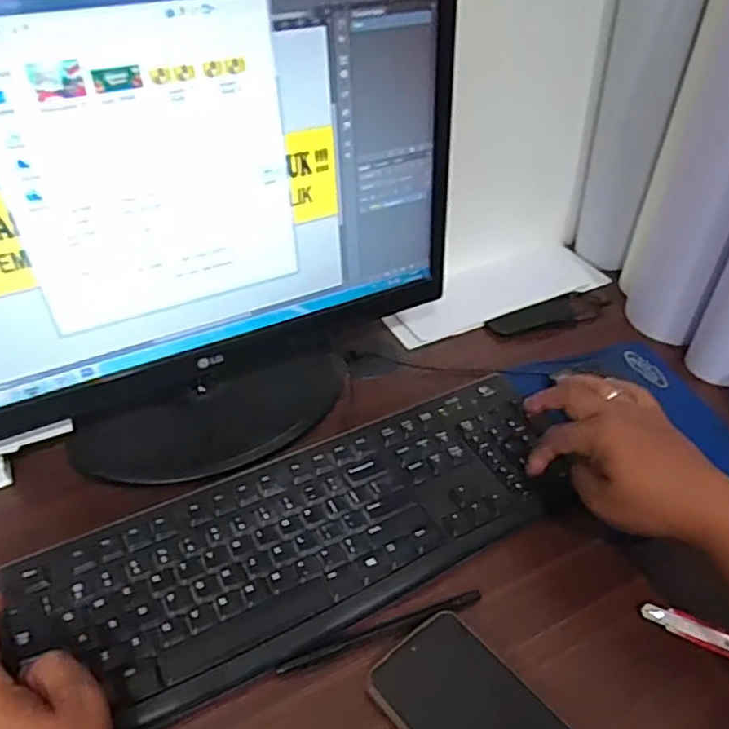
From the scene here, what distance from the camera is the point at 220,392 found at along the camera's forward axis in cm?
59.0

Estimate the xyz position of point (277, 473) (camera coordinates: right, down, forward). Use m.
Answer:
(-0.068, 0.088, 0.516)

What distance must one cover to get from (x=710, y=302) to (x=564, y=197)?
0.767ft

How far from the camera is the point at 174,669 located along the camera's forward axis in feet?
1.30

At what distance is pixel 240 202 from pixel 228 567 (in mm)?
255

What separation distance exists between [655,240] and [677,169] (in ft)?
0.24

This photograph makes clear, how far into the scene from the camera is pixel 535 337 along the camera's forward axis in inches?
27.23

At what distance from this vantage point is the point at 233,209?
47.2cm

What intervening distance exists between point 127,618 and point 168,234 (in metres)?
0.26

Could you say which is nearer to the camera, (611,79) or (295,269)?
(295,269)

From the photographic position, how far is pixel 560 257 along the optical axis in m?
0.81

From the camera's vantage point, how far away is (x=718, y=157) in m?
0.58

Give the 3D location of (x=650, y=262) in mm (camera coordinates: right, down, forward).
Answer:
(301, -106, 681)

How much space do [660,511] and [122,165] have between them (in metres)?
0.40

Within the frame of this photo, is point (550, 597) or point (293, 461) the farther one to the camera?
point (293, 461)

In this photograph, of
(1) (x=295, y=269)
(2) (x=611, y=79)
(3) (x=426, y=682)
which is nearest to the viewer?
(3) (x=426, y=682)

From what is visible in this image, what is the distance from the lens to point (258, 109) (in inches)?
17.53

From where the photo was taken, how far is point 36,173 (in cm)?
40.2

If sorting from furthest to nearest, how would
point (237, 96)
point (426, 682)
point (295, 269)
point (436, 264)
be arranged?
1. point (436, 264)
2. point (295, 269)
3. point (237, 96)
4. point (426, 682)

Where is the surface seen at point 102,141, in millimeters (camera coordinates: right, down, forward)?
(-155, -131, 412)

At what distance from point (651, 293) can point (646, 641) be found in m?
0.39

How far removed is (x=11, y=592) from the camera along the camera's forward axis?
435 millimetres

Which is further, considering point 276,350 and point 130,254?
point 276,350
